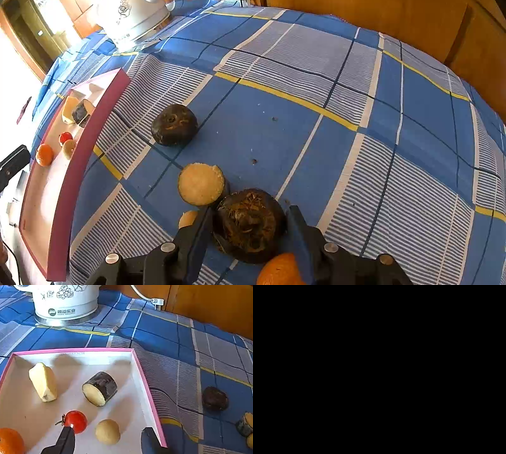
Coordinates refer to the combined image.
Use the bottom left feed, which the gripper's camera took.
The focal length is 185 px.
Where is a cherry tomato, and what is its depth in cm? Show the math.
Location: (75, 421)
Edge pixels: (62, 415), (86, 426)
Apparent size = sqrt((86 - 62)**2 + (426 - 415)**2) = 26 px
Physical size ~ 2.9 cm
Depth = focal length * physical size / apparent size = 185 * 2.9 / 26 = 20.6 cm
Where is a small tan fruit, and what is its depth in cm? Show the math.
Location: (108, 431)
Edge pixels: (104, 419), (110, 445)
Apparent size = sqrt((110 - 104)**2 + (445 - 419)**2) = 27 px
Physical size ~ 2.8 cm
Depth = focal length * physical size / apparent size = 185 * 2.8 / 27 = 19.2 cm
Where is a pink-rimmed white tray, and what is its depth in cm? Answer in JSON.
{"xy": [145, 391], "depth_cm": 22.3}
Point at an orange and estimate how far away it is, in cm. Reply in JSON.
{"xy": [6, 446], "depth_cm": 15.2}
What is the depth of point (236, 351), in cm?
37.4
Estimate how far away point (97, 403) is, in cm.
22.4
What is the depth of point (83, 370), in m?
0.273
